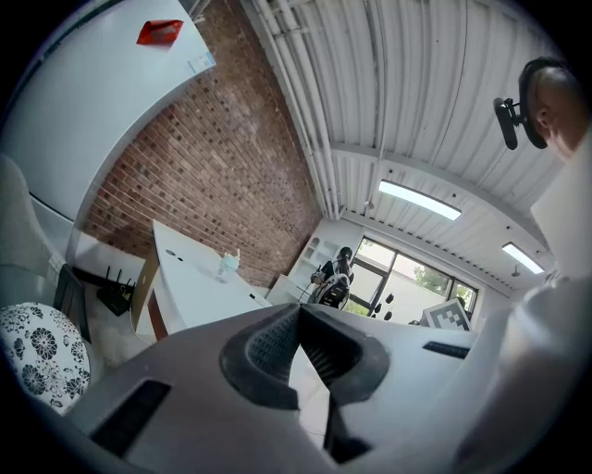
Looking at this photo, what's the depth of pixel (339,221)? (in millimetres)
3580 millimetres
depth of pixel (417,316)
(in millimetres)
2563 millimetres
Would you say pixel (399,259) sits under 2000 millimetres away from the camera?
nope
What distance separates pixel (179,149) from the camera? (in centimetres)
79 centimetres
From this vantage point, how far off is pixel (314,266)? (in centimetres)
315 centimetres
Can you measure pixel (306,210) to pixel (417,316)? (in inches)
148 inches
